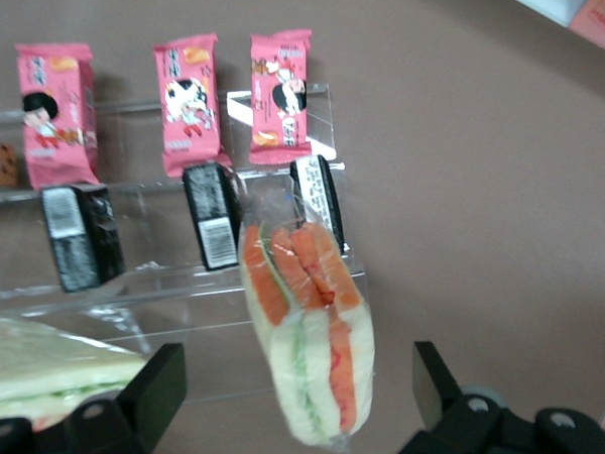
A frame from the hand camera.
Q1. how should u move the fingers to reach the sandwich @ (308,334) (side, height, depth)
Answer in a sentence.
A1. 2 millimeters to the right, 1 millimeter up and 8 millimeters forward to get there.

